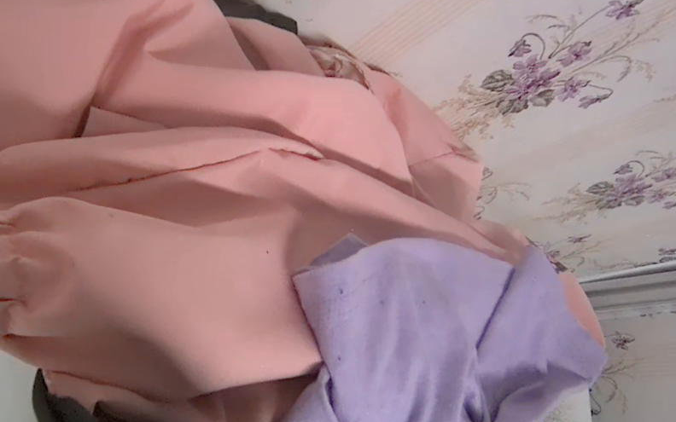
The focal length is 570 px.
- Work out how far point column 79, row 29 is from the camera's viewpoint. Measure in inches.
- 8.5 in
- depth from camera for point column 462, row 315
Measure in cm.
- 27.2 cm
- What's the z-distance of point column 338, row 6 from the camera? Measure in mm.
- 421 mm
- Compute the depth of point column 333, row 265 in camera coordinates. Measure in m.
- 0.231 m
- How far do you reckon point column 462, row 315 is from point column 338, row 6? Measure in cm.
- 24.0 cm
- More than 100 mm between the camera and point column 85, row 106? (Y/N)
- Y
